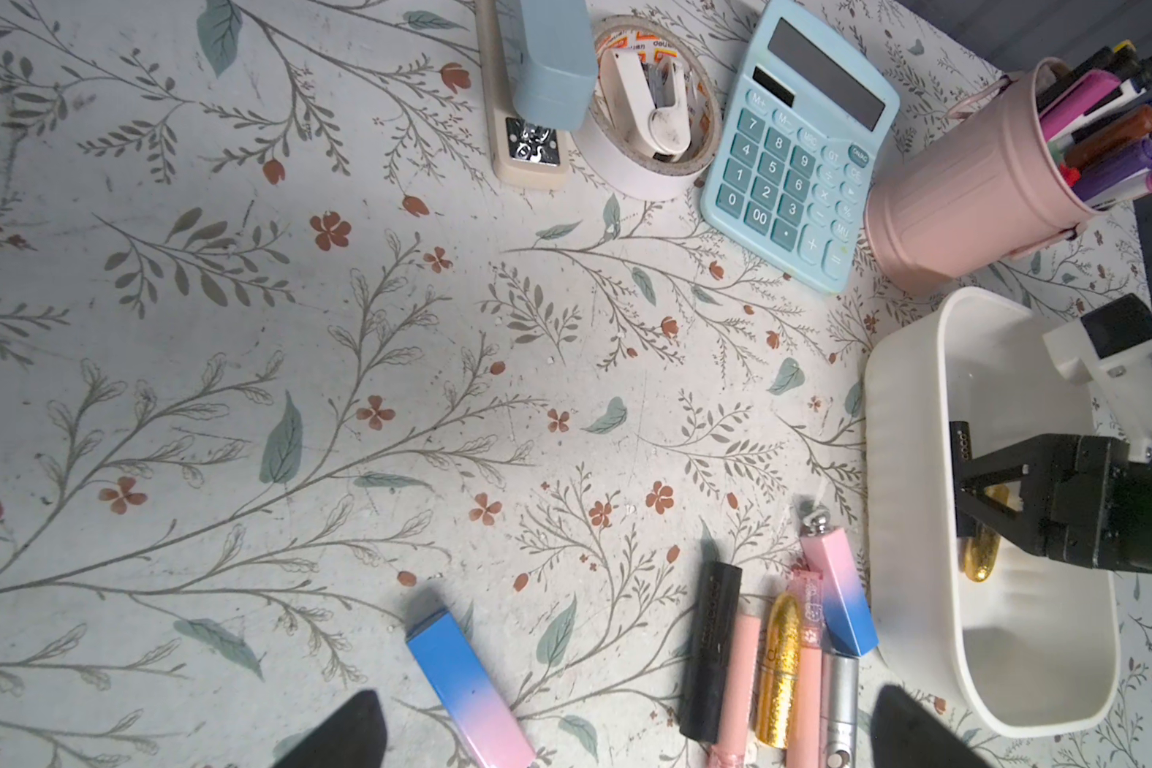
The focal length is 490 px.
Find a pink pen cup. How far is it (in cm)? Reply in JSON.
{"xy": [977, 201], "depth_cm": 30.8}
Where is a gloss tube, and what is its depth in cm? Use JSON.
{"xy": [485, 721], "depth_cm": 19.6}
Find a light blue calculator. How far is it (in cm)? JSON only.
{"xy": [811, 109], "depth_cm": 33.0}
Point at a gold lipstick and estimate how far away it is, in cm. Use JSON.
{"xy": [782, 636], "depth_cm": 26.9}
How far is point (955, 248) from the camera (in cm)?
33.7
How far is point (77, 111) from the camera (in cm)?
18.7
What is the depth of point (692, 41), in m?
0.328
